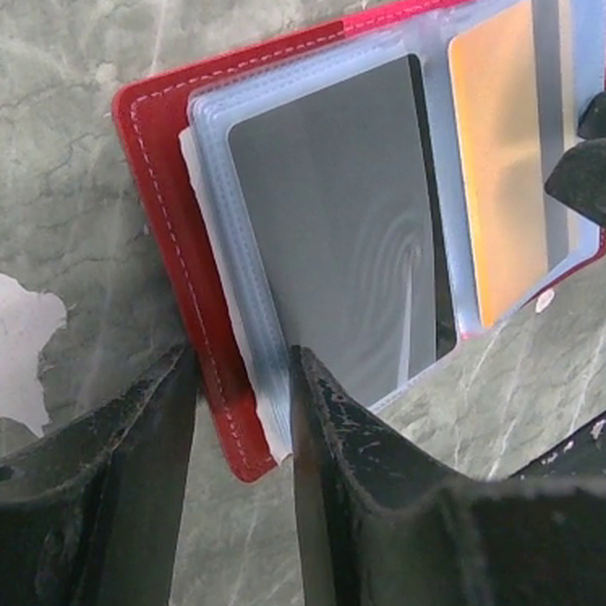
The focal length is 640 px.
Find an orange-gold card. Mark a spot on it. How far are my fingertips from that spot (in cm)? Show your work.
Where the fingertips would meet: pixel (271, 364), depth ≈ 14.9 cm
Orange-gold card: pixel (514, 60), depth ≈ 16.5 cm
Forward = object depth - fingertip depth = 16.5 - 14.9 = 1.6 cm
Right of the fingertips ≈ 6.4 cm
Down from the fingertips ≈ -7.7 cm
Distance = √(forward² + right² + down²) = √(1.6² + 6.4² + (-7.7)²) = 10.1 cm
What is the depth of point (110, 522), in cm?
7.0
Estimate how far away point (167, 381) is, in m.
0.115
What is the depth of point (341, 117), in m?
0.142
